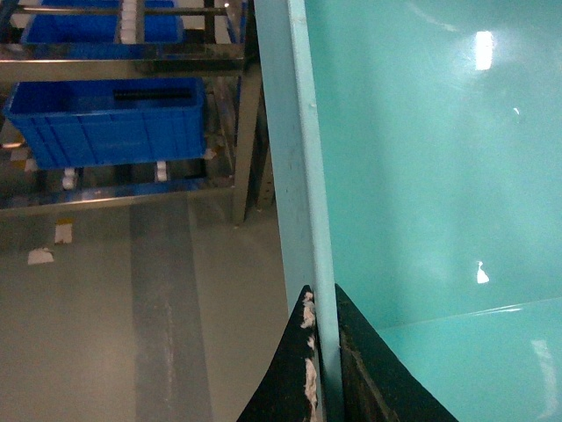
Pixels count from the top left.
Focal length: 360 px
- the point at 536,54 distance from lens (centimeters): 20.4
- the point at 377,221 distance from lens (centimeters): 18.4
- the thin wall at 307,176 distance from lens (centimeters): 7.5
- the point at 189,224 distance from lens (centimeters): 115.4
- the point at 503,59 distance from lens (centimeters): 20.0
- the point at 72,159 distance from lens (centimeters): 86.6
